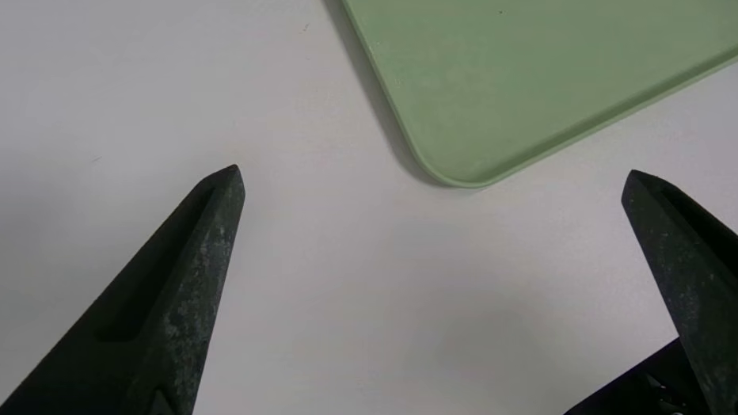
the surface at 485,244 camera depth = 28.8 cm
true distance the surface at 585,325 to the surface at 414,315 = 10.6 cm
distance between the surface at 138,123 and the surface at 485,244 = 19.3 cm
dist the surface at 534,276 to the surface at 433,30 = 15.2 cm
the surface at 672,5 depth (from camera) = 31.7 cm
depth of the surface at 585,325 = 29.7 cm
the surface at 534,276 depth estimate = 29.2 cm
